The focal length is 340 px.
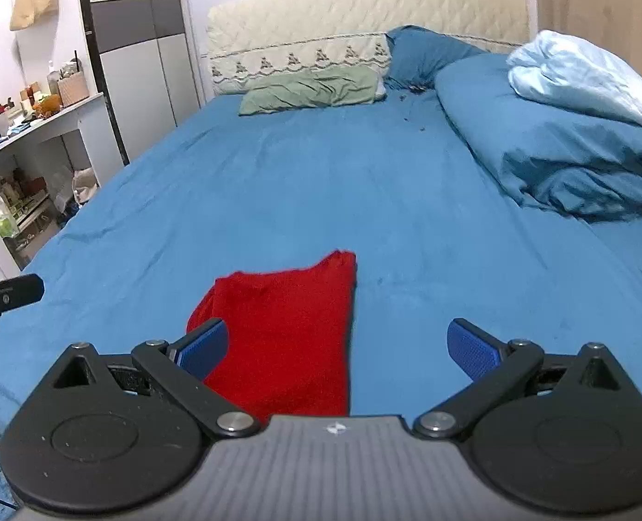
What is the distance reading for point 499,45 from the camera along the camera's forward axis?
1.324 meters

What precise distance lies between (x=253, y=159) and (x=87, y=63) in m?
0.952

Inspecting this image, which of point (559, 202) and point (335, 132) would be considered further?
point (335, 132)

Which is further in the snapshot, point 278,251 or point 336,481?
point 278,251

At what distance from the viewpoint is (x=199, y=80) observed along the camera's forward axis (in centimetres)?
182.0

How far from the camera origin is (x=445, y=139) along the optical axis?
0.958 m

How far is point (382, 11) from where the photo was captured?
137.5 centimetres

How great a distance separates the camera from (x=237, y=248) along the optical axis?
0.625m

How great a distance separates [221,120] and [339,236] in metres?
1.076

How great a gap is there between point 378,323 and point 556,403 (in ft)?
1.295

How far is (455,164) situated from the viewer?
799 millimetres

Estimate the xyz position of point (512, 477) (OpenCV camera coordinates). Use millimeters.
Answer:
(30, 35, 41)

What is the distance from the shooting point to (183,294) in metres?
0.536

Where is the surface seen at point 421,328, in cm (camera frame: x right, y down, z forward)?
(12.9, 8.8, 42.7)

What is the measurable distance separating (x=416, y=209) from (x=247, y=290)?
1.187 feet

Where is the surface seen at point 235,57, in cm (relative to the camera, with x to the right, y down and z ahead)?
(-48.1, -111.0, 161.6)

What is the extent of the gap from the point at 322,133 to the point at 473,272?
785mm

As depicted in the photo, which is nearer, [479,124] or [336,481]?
[336,481]

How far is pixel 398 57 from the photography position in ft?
4.590

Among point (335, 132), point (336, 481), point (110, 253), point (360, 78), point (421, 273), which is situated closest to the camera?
point (336, 481)

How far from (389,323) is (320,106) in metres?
1.194

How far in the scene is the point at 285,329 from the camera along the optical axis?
0.452 m

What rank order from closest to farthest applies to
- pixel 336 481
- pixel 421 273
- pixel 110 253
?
1. pixel 336 481
2. pixel 421 273
3. pixel 110 253
